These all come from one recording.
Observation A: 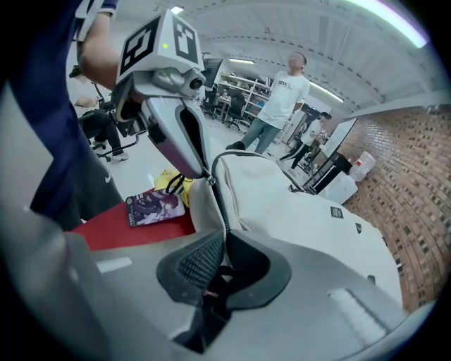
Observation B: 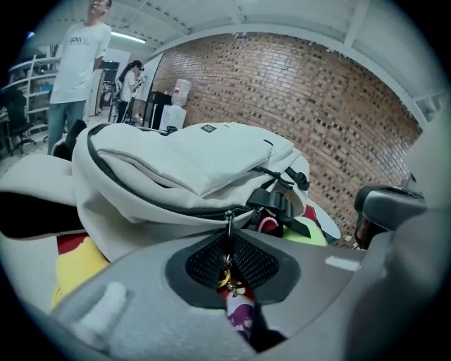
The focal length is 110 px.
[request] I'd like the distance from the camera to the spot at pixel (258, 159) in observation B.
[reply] 16.2 centimeters
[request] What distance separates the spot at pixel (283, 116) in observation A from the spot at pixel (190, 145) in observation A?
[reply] 142.6 centimeters
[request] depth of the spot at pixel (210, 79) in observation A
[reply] 183.4 centimeters
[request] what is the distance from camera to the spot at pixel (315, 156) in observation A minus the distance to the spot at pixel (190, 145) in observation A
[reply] 247.7 centimeters
